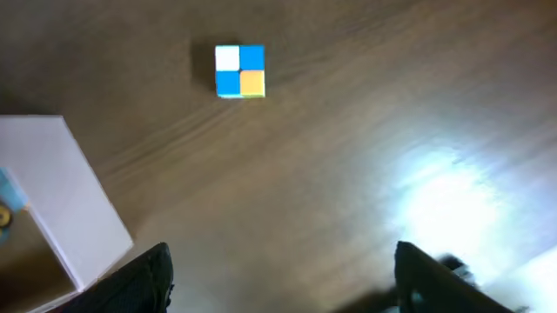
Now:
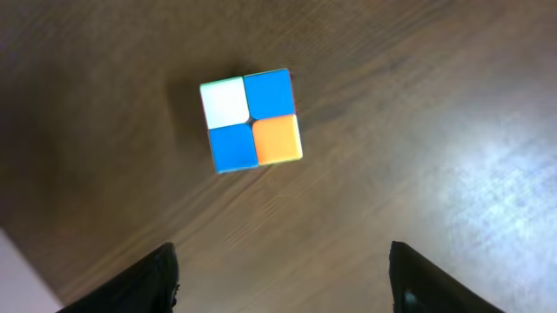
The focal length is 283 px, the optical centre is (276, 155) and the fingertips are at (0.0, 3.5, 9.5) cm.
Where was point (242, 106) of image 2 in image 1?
[237, 61]
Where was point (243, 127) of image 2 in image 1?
[235, 73]
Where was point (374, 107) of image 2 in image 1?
[310, 80]
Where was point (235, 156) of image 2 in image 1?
[228, 89]
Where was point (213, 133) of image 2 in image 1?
[218, 74]
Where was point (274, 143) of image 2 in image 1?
[250, 84]
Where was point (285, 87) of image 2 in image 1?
[261, 55]
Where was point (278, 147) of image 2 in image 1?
[252, 87]
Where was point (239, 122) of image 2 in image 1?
[234, 70]
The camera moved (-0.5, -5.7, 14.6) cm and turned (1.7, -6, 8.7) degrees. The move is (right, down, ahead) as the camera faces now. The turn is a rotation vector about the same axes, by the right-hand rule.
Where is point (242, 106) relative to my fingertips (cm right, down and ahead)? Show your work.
Same point in image 1: (237, 61)
Lens distortion: small
Corrected for the turn = (237, 61) rotated by (-1.7, 6, -8.7) degrees = (254, 76)
Disparity in y = 76 - 106 = -30 px
Pixels from centre = 76 - 155 = -79 px
Depth = (focal length * move down - pixels from centre * move ahead) / disparity = (283 * (-5.7) - (-79) * 14.6) / (-30) = (-1613.1 - (-1153.4)) / (-30) = -459.7 / (-30) = 15.3 cm
Right of the camera = (x - centre x) * depth / focal length = (242 - 276) * 15.3 / 283 = -1.8 cm
Down from the camera = (y - centre y) * depth / focal length = (106 - 155) * 15.3 / 283 = -2.6 cm
Offset = (right, down, depth) - fingertips = (-1.8, -2.6, 15.3) - (0.0, 3.5, 9.5) = (-1.8, -6.1, 5.8) cm
Is that point where the fingertips would close? no
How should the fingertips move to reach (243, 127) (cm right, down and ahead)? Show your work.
Same point in image 1: (235, 73)
Lens distortion: small
Corrected for the turn = (235, 73) rotated by (-1.7, 6, -8.7) degrees = (254, 88)
Disparity in y = 88 - 127 = -39 px
Pixels from centre = 88 - 155 = -67 px
Depth = (focal length * move down - pixels from centre * move ahead) / disparity = (283 * (-5.7) - (-67) * 14.6) / (-39) = (-1613.1 - (-978.2)) / (-39) = -634.9 / (-39) = 16.3 cm
Right of the camera = (x - centre x) * depth / focal length = (243 - 276) * 16.3 / 283 = -1.9 cm
Down from the camera = (y - centre y) * depth / focal length = (127 - 155) * 16.3 / 283 = -1.6 cm
Offset = (right, down, depth) - fingertips = (-1.9, -1.6, 16.3) - (0.0, 3.5, 9.5) = (-1.9, -5.1, 6.8) cm
Is that point where the fingertips would close? no
